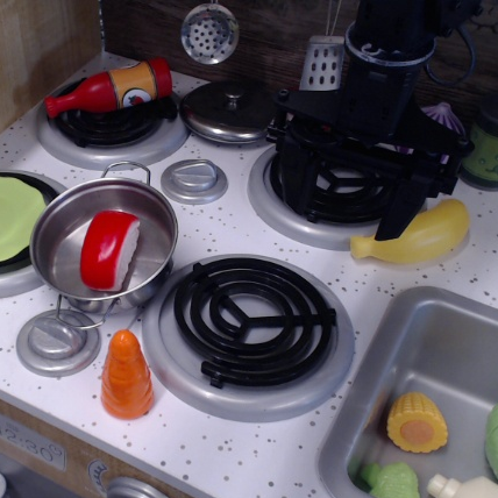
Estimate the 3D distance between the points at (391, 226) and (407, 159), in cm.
3.7
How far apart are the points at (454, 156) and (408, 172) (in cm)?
2.2
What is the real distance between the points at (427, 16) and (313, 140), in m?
0.088
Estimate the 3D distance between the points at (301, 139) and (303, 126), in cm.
0.7
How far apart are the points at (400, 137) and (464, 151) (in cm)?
3.0
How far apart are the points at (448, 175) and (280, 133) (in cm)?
8.7
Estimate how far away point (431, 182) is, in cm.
35.0
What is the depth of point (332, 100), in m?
0.367
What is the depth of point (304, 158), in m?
0.384
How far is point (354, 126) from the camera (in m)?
0.351
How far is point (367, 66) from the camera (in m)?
0.316
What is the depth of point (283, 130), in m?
0.374
